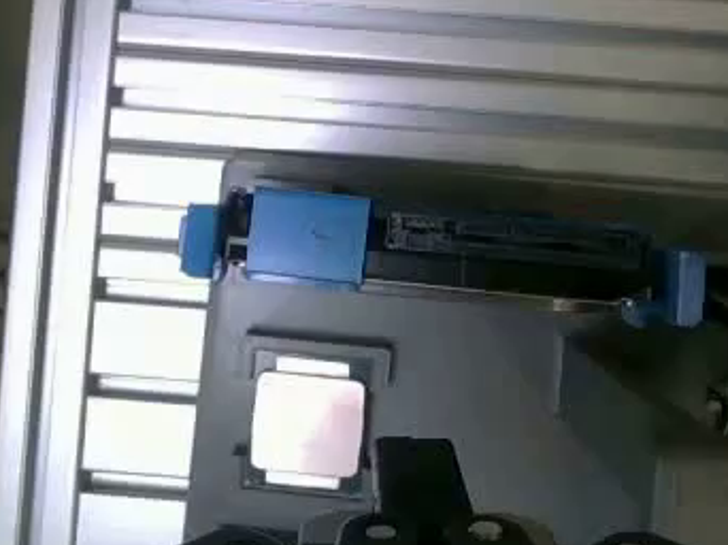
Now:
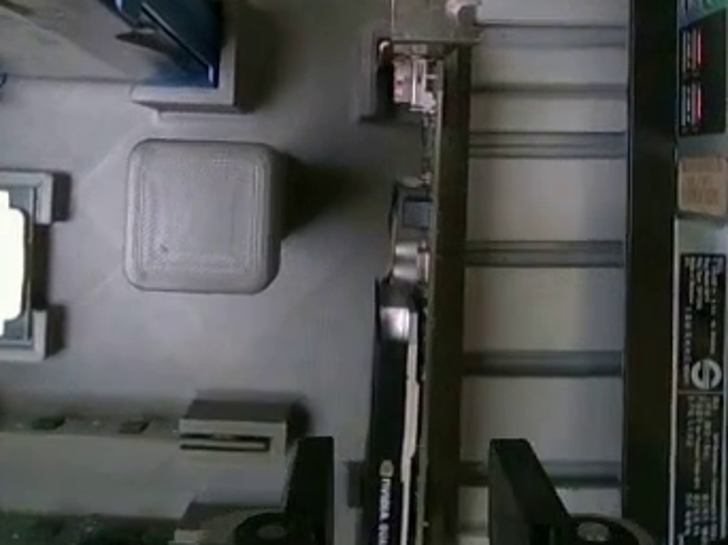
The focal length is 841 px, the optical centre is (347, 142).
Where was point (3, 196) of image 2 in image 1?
[344, 367]
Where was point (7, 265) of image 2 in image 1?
[348, 430]
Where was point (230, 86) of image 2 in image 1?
hidden
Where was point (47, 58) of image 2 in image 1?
hidden
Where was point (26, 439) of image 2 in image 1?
out of view
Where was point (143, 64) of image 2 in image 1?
hidden
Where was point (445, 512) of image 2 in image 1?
out of view
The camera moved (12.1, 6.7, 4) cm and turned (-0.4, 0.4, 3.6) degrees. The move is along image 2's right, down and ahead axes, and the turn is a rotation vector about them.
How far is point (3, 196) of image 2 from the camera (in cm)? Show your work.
Match in image 1: (344, 367)
Lens distortion: small
Corrected for the turn = (344, 367) rotated by (0.4, -0.4, -3.6) degrees = (352, 361)
Shift in x = 352 - 3 = 349 px
Pixels from centre = 352 - 347 = 5 px
Depth = (focal length * move right - pixels from centre * move ahead) / shift = (841 * 12.1 - 5 * 4) / 349 = (10176.1 - 20) / 349 = 10156.1 / 349 = 29.1 cm
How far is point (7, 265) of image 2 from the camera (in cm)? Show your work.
Match in image 1: (348, 430)
Lens distortion: small
Corrected for the turn = (348, 430) rotated by (0.4, -0.4, -3.6) degrees = (360, 423)
Shift in x = 360 - 7 = 353 px
Pixels from centre = 360 - 347 = 13 px
Depth = (focal length * move right - pixels from centre * move ahead) / shift = (841 * 12.1 - 13 * 4) / 353 = (10176.1 - 52) / 353 = 10124.1 / 353 = 28.7 cm
